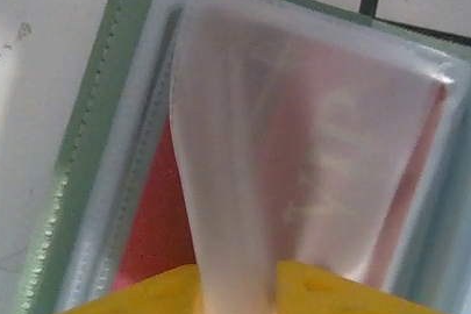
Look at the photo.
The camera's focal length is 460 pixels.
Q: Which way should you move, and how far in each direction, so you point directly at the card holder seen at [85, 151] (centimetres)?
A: 3.6cm to the left and 1.7cm up should do it.
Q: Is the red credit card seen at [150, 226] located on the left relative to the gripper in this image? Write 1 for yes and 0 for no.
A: 1
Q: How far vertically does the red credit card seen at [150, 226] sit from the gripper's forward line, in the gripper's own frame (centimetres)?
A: Estimate: 0.3cm up.
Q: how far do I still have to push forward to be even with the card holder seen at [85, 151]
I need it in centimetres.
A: Roughly 2.6cm.
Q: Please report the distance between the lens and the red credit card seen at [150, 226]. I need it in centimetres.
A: That's 10.7cm.
